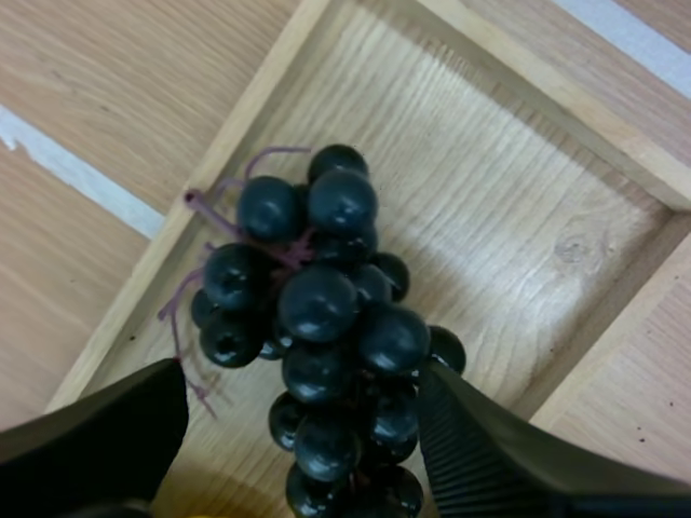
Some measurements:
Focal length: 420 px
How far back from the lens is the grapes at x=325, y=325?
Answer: The camera is 4.4 in from the grapes at x=325, y=325.
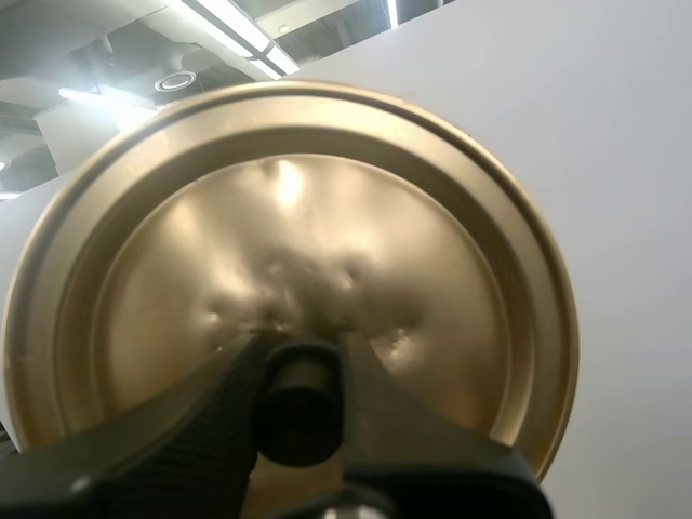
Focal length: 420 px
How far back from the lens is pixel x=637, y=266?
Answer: The camera is 12.0 in from pixel x=637, y=266.
